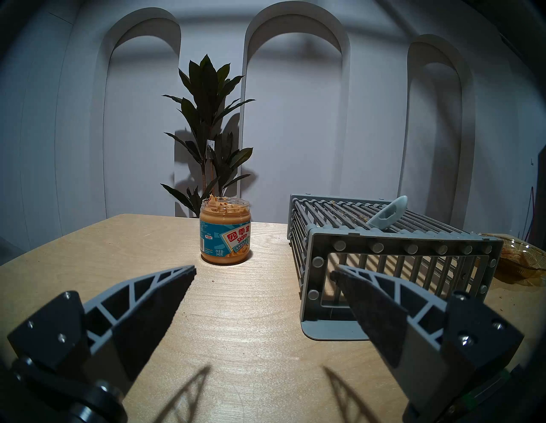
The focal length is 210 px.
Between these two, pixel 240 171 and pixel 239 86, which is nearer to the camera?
pixel 239 86

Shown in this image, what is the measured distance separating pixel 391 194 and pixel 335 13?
149.5cm

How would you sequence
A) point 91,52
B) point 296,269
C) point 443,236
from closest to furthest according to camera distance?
1. point 443,236
2. point 296,269
3. point 91,52

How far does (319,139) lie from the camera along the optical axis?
170.3 centimetres

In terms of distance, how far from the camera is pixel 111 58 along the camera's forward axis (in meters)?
1.52

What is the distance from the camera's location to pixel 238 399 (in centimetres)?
11.3

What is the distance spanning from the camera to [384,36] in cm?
135.2

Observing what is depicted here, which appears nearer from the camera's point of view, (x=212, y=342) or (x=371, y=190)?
(x=212, y=342)

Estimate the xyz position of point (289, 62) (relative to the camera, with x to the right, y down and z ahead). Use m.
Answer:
(0.174, -1.201, 1.580)

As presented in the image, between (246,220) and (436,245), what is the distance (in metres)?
0.22

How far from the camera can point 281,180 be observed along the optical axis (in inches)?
69.88

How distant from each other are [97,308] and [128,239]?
343 millimetres

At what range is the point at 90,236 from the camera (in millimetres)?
344

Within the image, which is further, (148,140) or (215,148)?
(148,140)

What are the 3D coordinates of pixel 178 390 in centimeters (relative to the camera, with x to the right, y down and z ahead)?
(-5.8, 11.7, 11.3)

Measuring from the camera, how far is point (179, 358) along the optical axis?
13.9 centimetres

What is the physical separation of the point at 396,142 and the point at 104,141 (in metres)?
2.49

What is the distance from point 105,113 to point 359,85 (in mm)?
2167

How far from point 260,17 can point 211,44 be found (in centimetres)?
45.5

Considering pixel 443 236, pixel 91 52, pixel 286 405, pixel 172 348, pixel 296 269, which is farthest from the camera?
pixel 91 52

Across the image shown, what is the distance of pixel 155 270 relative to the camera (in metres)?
0.26

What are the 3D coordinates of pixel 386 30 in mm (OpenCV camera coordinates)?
(945, -1427, 1340)

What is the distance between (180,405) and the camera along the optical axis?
103mm
